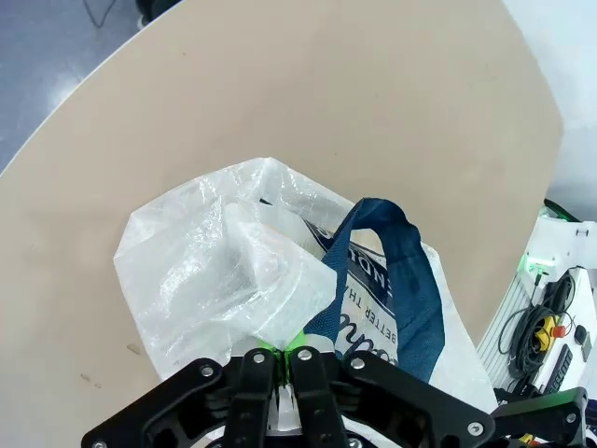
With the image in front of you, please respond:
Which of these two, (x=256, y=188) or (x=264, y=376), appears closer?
(x=264, y=376)

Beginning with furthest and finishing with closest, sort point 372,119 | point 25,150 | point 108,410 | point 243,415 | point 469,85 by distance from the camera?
1. point 469,85
2. point 372,119
3. point 108,410
4. point 25,150
5. point 243,415

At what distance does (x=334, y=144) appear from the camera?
0.33 meters

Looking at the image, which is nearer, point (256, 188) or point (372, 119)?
point (256, 188)

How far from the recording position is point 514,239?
485 mm

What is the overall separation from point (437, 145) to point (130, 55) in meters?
0.36

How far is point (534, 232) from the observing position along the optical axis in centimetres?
71.8

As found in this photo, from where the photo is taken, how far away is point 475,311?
0.45 metres

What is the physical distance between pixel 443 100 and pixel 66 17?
50.38 inches

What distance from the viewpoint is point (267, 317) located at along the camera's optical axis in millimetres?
144

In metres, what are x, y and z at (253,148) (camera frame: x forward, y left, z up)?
(0.298, 0.041, 0.072)

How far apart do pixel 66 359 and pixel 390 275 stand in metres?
0.29

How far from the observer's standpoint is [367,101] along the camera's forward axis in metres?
0.35

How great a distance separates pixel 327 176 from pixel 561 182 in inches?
65.85

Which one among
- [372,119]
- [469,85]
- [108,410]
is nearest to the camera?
[108,410]

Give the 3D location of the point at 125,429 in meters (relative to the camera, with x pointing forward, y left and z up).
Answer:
(0.069, 0.045, -0.053)

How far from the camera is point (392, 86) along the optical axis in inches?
14.18

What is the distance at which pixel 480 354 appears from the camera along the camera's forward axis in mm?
686

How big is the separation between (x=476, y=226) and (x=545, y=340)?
62.4 cm

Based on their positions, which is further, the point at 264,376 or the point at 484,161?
the point at 484,161

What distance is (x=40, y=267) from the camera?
0.23m

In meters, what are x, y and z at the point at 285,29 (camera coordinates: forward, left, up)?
(0.303, 0.013, 0.202)

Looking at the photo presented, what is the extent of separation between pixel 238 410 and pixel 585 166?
175.8cm
